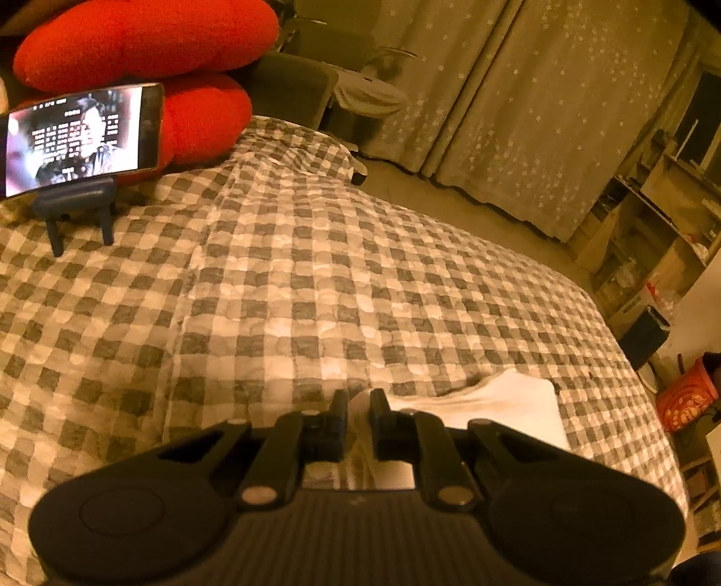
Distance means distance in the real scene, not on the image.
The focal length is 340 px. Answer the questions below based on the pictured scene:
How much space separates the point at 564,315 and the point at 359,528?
44.9cm

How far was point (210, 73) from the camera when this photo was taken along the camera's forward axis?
31.4cm

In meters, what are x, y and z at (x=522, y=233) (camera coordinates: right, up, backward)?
(1.048, 0.531, -1.905)

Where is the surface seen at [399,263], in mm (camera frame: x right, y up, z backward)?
(42, 53, -328)

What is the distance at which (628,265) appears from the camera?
5.102 ft

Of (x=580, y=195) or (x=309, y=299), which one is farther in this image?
(x=580, y=195)

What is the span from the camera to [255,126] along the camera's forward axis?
498 mm

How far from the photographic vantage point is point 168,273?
0.750 ft

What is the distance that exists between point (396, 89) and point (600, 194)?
1.587 metres

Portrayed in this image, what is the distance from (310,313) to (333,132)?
1645 mm

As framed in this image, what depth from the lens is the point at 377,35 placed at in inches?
49.25

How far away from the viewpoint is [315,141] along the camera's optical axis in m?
0.530

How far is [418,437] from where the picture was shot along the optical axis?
8.7 centimetres

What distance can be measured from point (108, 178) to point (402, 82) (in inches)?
67.89

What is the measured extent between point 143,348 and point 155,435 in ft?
0.206

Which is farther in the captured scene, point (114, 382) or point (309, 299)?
point (309, 299)

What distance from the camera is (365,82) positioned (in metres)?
1.079

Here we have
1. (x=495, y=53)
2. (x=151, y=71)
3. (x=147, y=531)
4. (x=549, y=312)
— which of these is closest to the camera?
(x=147, y=531)

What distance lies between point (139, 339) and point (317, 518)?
0.622ft

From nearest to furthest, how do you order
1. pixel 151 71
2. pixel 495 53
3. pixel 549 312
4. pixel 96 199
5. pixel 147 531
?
pixel 147 531
pixel 96 199
pixel 151 71
pixel 549 312
pixel 495 53

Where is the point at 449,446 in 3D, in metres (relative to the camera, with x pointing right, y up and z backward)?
(0.024, -0.032, -0.078)

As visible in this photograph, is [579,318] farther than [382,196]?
No

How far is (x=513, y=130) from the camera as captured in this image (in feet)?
5.027
